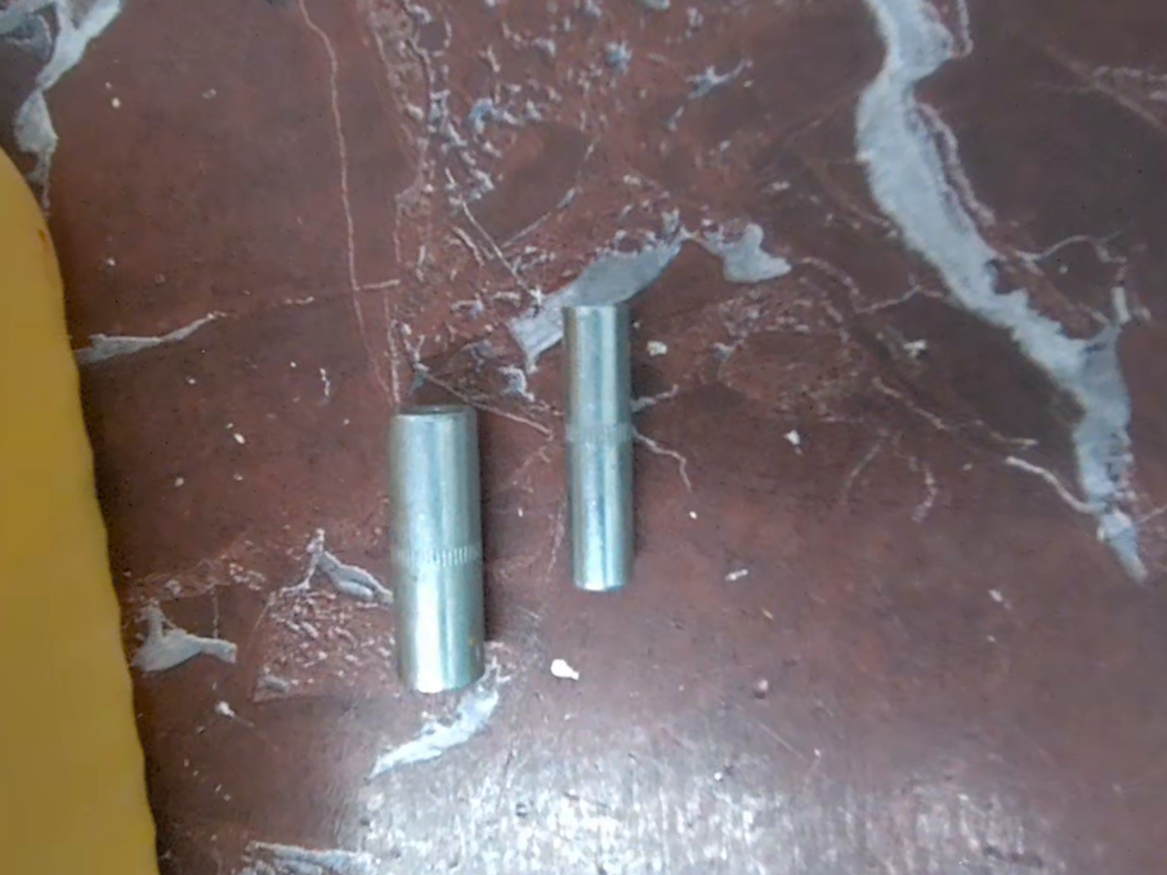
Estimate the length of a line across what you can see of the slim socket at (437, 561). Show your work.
True size ≈ 4.9 cm
Opposite edges: (431, 407), (443, 691)
Size in pixels = √((443 - 431)² + (691 - 407)²) = 284 px
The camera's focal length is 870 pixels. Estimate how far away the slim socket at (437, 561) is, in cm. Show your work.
Distance from the camera = focal length · true size / size in pixels = 870 · 4.9 / 284 = 15.0 cm
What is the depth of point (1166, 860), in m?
0.152
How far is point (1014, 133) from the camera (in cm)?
14.1
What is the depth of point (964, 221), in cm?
14.4
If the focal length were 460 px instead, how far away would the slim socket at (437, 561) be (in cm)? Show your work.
Distance from the camera = focal length · true size / size in pixels = 460 · 4.9 / 284 = 7.9 cm
